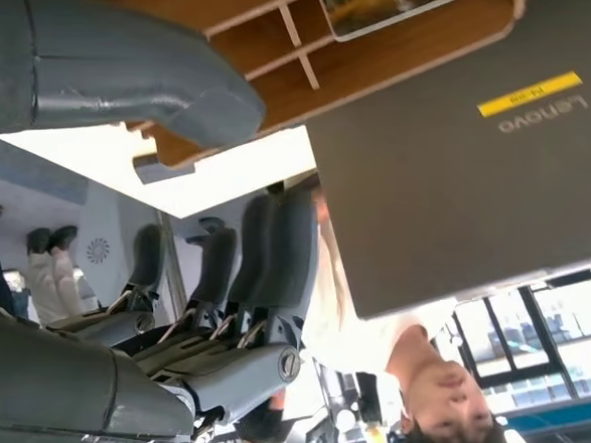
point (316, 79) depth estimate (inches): 8.8
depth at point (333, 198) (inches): 14.3
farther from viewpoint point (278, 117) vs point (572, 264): point (572, 264)
